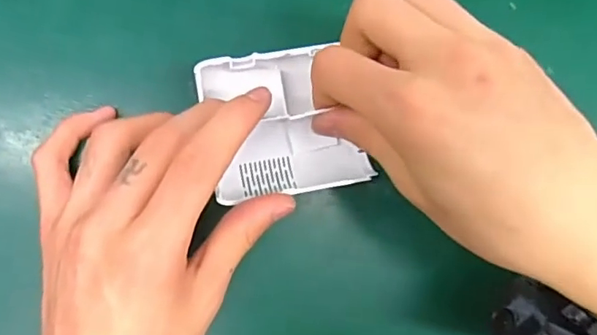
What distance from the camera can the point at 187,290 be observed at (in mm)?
227

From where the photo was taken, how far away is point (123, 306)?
8.20 inches

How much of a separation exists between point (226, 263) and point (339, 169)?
74 millimetres

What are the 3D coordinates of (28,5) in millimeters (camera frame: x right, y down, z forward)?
(-132, -79, 256)

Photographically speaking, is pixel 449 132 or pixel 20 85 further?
pixel 20 85

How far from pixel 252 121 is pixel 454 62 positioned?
0.082 m

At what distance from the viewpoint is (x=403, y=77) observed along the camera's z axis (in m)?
0.201

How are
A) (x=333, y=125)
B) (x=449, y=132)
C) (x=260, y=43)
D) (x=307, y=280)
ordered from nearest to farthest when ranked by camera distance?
(x=449, y=132)
(x=333, y=125)
(x=260, y=43)
(x=307, y=280)

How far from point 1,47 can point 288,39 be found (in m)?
0.143

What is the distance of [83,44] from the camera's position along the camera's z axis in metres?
0.264

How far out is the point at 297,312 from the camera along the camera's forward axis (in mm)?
309

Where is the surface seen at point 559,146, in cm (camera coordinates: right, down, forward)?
(9.5, -0.8, 20.4)

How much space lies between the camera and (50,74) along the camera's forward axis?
0.861 feet

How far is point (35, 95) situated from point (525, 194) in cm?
22.5

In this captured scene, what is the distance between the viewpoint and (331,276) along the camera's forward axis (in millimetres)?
318

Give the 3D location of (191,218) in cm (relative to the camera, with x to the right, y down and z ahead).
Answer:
(-4.3, 2.0, 21.5)

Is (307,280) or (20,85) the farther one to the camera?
(307,280)

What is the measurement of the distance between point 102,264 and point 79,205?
1.31 inches

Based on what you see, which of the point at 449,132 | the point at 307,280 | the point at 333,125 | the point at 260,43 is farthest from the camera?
the point at 307,280

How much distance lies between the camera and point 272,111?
26.5 centimetres

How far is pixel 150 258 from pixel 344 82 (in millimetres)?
103

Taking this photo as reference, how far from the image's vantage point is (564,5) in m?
0.324

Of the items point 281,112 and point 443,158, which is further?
point 281,112
